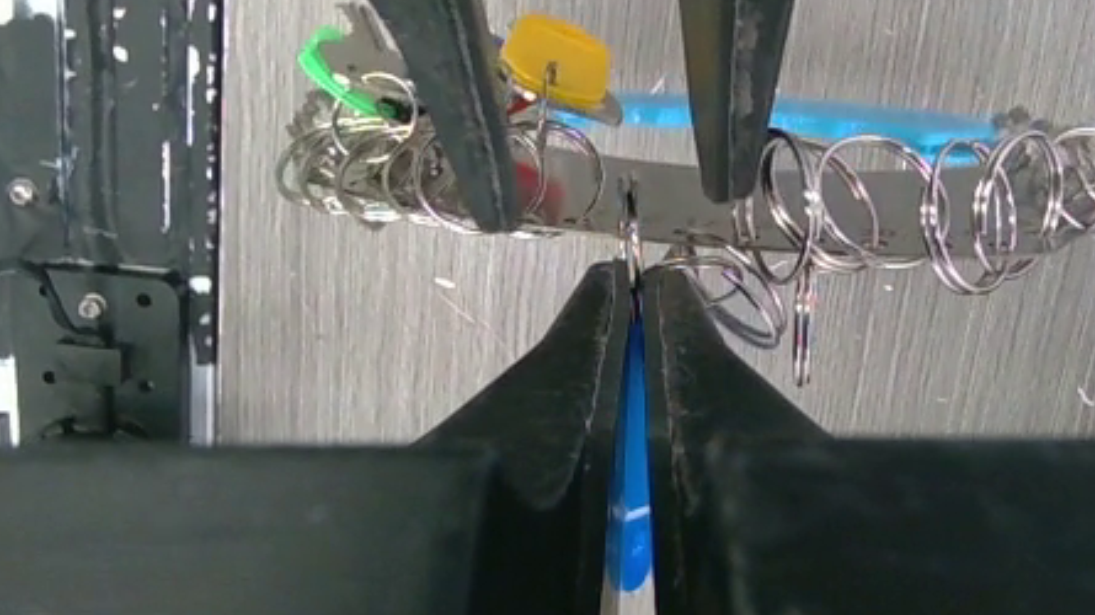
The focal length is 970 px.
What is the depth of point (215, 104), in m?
0.40
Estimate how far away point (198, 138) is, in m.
0.40
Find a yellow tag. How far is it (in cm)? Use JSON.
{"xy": [552, 57], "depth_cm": 17.5}
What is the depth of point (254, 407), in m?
0.43
